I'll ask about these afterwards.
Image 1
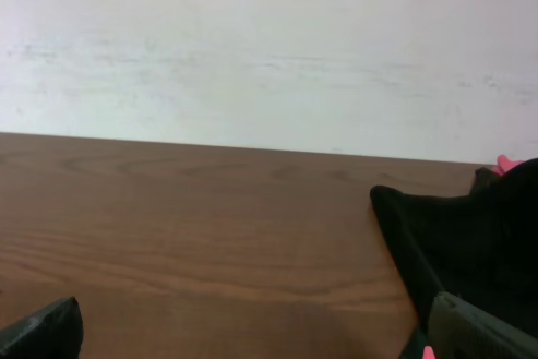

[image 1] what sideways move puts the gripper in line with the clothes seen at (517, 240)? Right: 0.287 meters
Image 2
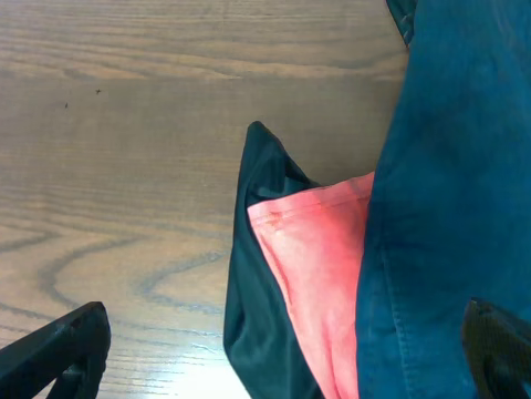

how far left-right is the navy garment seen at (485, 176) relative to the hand Right: 0.156 meters
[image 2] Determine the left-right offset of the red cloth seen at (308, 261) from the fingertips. Right: 0.021 meters
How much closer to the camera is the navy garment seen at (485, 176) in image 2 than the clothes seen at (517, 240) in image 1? 0.104 meters
